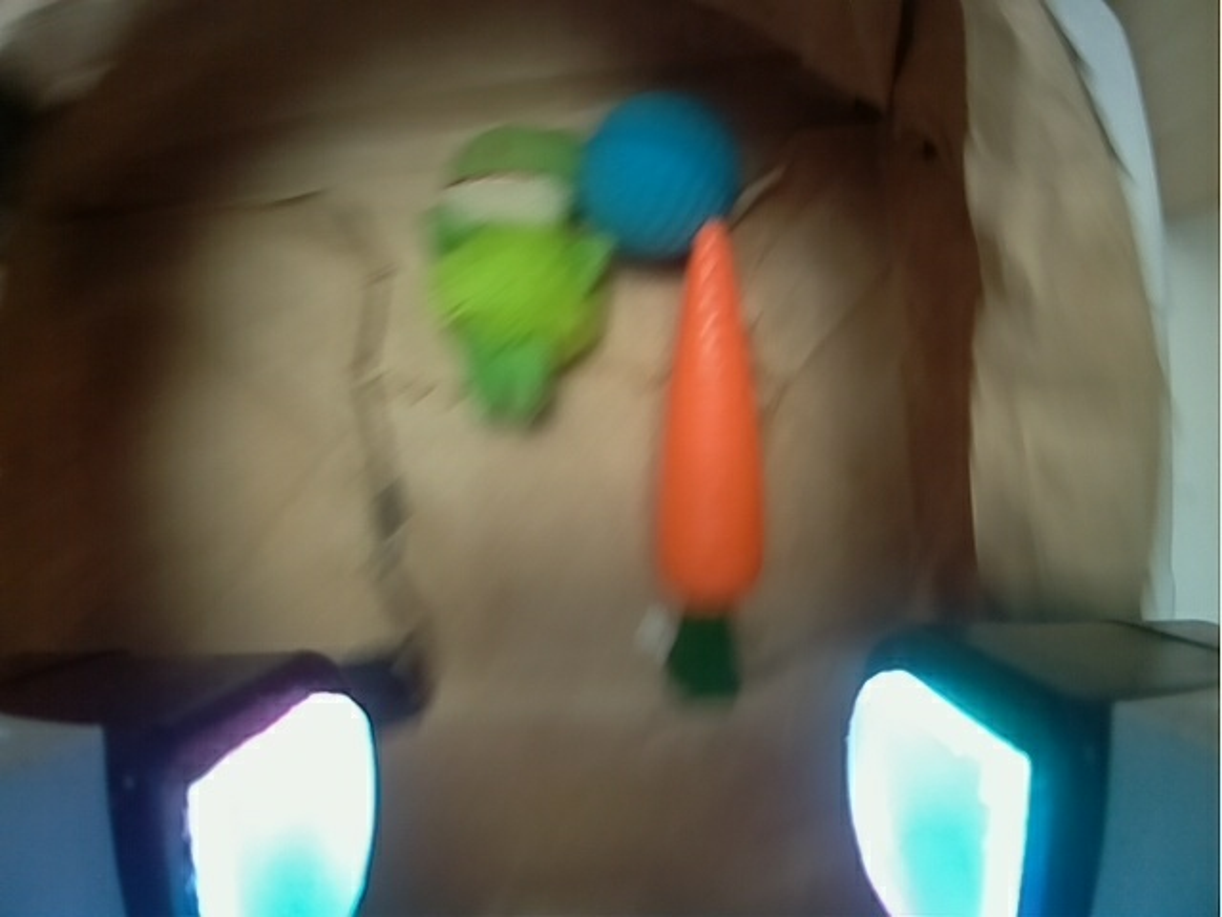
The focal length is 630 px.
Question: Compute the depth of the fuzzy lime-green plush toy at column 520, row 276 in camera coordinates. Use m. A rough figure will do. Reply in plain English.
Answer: In this image, the depth of the fuzzy lime-green plush toy at column 520, row 276 is roughly 0.16 m.

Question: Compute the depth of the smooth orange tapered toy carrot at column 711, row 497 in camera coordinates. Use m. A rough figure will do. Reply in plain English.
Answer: In this image, the depth of the smooth orange tapered toy carrot at column 711, row 497 is roughly 0.17 m.

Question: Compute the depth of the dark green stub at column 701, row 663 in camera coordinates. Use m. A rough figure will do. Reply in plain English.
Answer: In this image, the depth of the dark green stub at column 701, row 663 is roughly 0.18 m.

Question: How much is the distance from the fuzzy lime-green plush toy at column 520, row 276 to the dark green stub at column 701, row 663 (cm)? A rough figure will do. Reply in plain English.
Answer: The 3D distance between the fuzzy lime-green plush toy at column 520, row 276 and the dark green stub at column 701, row 663 comes to 12 cm.

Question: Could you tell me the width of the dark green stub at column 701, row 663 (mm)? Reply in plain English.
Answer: To grasp the dark green stub at column 701, row 663, the gripper must open about 20 mm.

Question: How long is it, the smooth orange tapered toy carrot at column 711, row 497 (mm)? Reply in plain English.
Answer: Judging from the image, the smooth orange tapered toy carrot at column 711, row 497 is about 132 mm long.

